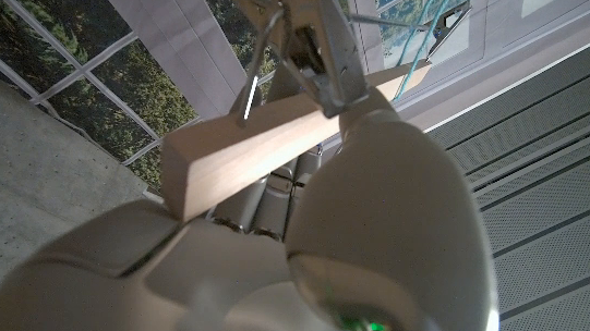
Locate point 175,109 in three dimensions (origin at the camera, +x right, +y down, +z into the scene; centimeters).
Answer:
(-29.6, -12.7, 60.6)

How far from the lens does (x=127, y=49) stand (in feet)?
1.67

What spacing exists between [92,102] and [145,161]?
0.575 feet

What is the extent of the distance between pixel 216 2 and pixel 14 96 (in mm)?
452

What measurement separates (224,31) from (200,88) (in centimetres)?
13.5

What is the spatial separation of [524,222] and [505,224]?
73 mm

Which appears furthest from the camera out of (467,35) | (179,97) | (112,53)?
(467,35)

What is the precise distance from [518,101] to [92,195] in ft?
6.57

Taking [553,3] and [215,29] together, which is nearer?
[215,29]

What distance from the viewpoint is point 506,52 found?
720 mm

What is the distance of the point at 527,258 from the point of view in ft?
3.39

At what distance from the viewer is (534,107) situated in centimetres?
137.0

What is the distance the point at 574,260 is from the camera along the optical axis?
0.98 meters

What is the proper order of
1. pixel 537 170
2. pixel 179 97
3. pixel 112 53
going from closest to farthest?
1. pixel 112 53
2. pixel 179 97
3. pixel 537 170

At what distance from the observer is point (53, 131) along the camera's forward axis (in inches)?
21.68

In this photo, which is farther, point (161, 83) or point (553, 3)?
point (553, 3)

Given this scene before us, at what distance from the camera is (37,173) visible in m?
0.51

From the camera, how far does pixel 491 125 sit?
4.583ft

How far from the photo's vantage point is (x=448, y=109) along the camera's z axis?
79.1 cm

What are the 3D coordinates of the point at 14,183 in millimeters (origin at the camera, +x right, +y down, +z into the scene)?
(-544, 33, 471)

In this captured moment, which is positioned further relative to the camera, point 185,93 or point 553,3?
point 553,3

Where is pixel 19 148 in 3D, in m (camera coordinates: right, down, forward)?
(-0.557, -0.030, 0.493)

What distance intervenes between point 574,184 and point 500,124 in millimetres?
419
